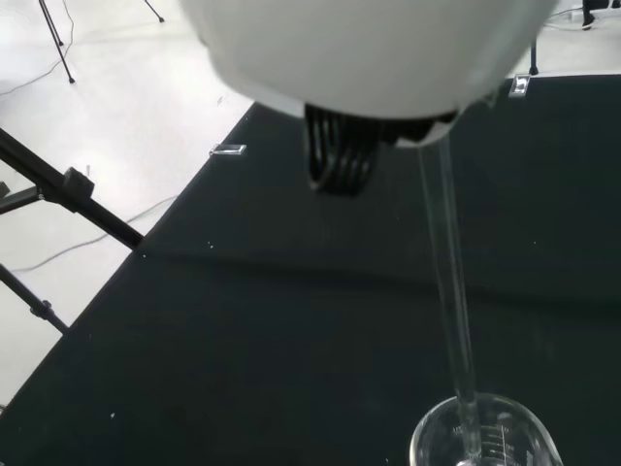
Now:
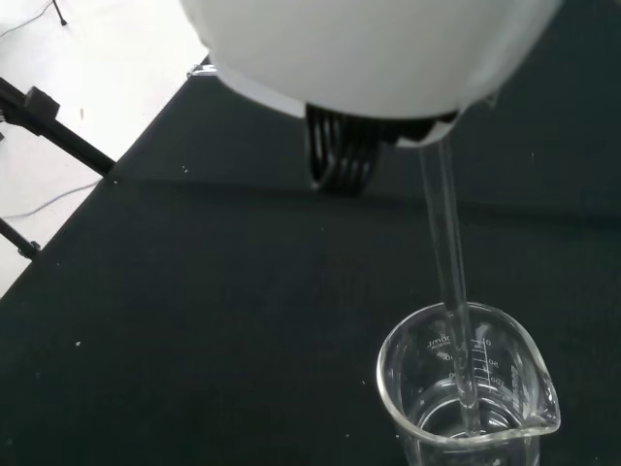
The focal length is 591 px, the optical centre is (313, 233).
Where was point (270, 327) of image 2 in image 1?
[296, 403]
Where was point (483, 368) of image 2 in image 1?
[501, 451]
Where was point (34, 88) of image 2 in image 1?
[71, 169]
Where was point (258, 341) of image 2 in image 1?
[286, 416]
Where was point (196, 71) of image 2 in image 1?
[218, 150]
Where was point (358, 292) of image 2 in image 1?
[378, 370]
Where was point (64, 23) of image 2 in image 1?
[72, 81]
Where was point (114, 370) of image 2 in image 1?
[148, 442]
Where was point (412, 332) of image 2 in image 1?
[440, 419]
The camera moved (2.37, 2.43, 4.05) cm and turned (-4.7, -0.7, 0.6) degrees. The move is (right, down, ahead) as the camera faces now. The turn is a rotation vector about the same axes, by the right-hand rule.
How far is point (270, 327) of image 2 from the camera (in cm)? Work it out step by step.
Match in image 1: (296, 403)
Lens distortion: small
Without the rotation = (296, 403) rotated by (4.7, 0.7, -0.6) degrees = (305, 352)
Shift in x = 305 - 270 = 35 px
Pixels from centre = 305 - 313 = -8 px
Depth = (focal length · move right - pixels from centre · move ahead) / shift = (591 · 2.37 - (-8) · 4.05) / 35 = (1400.67 - (-32.4)) / 35 = 1433.07 / 35 = 40.9 cm
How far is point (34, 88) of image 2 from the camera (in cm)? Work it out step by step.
Match in image 1: (71, 169)
Lens distortion: small
Without the rotation = (71, 169) rotated by (4.7, 0.7, -0.6) degrees = (76, 122)
Shift in x = 76 - 34 = 42 px
Pixels from centre = 76 - 313 = -237 px
Depth = (focal length · move right - pixels from centre · move ahead) / shift = (591 · 2.37 - (-237) · 4.05) / 42 = (1400.67 - (-959.85)) / 42 = 2360.52 / 42 = 56.2 cm
